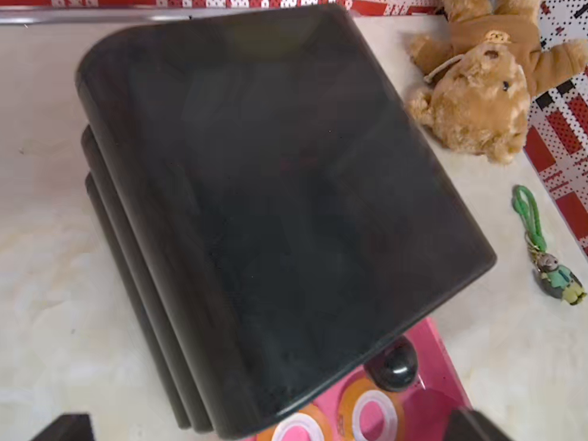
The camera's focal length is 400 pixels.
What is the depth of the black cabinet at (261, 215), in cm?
19.0
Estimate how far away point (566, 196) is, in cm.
64.1
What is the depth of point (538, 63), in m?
0.52
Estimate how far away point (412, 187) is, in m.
0.23
